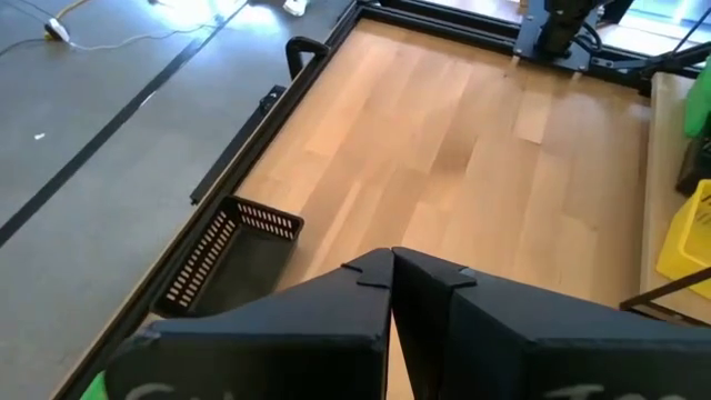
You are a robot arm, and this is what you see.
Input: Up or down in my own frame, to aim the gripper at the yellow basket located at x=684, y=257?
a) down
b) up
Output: a)
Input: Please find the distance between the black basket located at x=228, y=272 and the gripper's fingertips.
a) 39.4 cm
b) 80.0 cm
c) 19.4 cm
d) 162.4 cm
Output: a)
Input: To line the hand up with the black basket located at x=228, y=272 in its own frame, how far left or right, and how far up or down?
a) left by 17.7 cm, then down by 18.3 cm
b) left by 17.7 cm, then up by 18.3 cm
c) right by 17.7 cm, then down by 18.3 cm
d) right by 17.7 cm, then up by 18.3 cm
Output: a)
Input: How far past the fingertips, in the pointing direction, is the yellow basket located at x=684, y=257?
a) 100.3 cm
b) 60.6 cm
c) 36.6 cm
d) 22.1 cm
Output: d)
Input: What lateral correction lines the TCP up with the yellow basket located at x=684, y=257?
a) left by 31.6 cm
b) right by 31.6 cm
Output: b)
